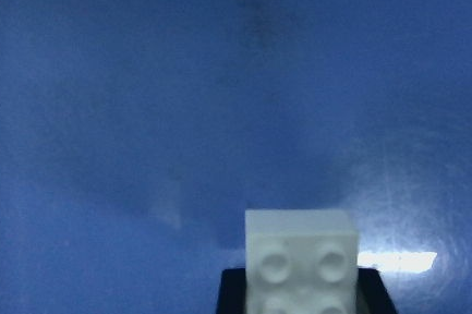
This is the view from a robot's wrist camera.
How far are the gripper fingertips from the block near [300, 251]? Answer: The gap is 25mm.
